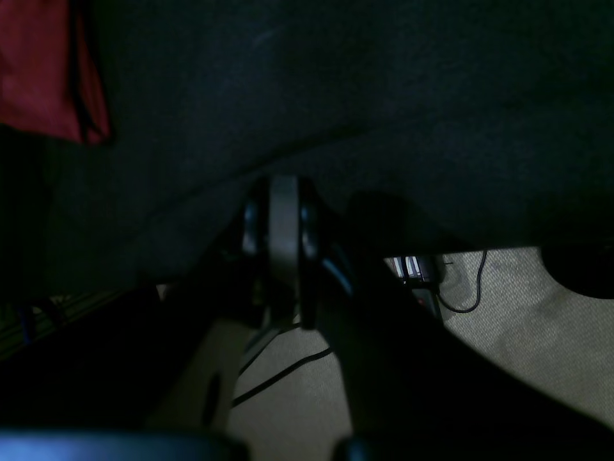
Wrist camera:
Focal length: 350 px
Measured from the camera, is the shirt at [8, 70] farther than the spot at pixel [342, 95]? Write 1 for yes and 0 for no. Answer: 1
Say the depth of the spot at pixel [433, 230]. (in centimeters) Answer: ~14.3 cm.
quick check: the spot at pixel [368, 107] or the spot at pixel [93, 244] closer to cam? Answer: The spot at pixel [368, 107].
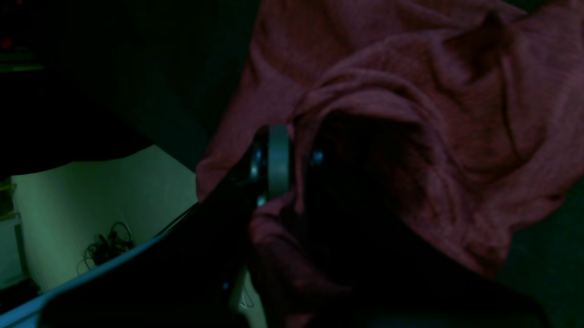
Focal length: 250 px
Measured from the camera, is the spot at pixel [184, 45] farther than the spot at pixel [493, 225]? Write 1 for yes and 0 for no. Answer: 1
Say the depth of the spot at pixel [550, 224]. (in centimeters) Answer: ~14.5 cm.
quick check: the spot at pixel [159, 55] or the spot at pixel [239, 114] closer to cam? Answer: The spot at pixel [239, 114].
